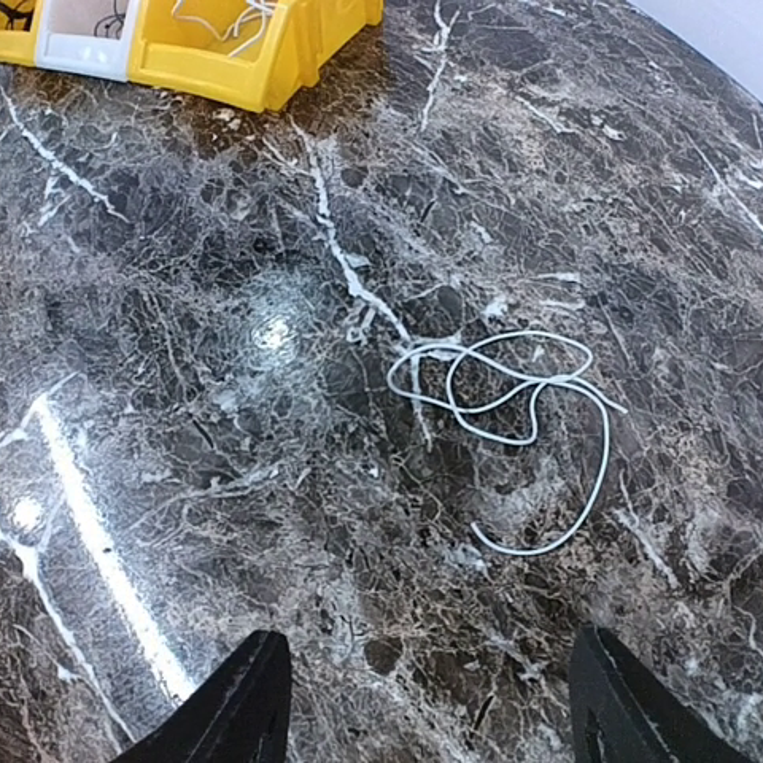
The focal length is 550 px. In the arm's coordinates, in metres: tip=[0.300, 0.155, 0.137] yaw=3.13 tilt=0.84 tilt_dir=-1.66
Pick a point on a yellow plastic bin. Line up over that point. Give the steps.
Yellow plastic bin: pixel (177, 54)
Where the gripper would land: (408, 624)
Error right in the picture ≈ -0.152 m
Error up in the picture ≈ 0.308 m
Picture right, in the arm's axes = (cos(yaw), sin(yaw)) = (cos(3.13), sin(3.13)) = (-1.000, 0.012)
Picture up, in the arm's axes = (-sin(yaw), cos(yaw)) = (-0.012, -1.000)
Move = error right * picture right + error up * picture up = -0.152 * (-1.000, 0.012) + 0.308 * (-0.012, -1.000) = (0.148, -0.310) m
Target = tip + move = (0.300, 0.155) + (0.148, -0.310) = (0.448, -0.155) m
Distance to move = sqrt(0.148^2 + (-0.310)^2) = 0.344 m
Lined up before moving (within 0.02 m)? 0.344 >= 0.02, so no
